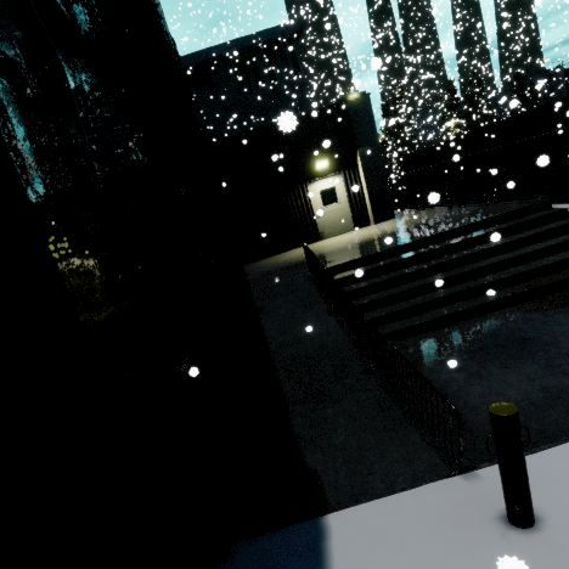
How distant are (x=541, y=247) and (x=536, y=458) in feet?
22.6

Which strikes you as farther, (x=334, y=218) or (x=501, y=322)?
(x=334, y=218)

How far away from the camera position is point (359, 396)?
5873 mm

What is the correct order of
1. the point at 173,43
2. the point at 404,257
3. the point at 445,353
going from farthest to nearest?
the point at 173,43 → the point at 404,257 → the point at 445,353

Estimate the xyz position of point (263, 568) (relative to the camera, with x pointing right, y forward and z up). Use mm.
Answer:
(-213, 3680, -2829)

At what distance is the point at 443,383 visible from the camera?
6.35 metres

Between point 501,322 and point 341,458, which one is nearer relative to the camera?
point 341,458

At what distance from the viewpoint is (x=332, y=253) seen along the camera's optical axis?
1273 centimetres

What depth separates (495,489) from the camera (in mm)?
4005

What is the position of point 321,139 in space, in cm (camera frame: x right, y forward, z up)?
(144, 1651, 586)

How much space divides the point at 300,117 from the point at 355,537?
15.5 metres

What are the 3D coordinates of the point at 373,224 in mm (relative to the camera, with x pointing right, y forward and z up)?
(3727, 17155, 2498)

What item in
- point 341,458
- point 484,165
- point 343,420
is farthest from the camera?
point 484,165

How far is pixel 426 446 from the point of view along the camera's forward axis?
4.84 meters

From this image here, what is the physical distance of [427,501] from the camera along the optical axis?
4.04 m

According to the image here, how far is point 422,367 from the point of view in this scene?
7024 millimetres

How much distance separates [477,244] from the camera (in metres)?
10.5

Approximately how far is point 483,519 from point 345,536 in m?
1.30

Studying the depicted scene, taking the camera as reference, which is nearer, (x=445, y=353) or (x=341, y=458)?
(x=341, y=458)

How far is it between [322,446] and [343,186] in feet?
44.3

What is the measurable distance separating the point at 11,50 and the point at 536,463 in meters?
6.09

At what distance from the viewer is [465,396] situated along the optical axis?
230 inches

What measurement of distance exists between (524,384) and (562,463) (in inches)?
70.0
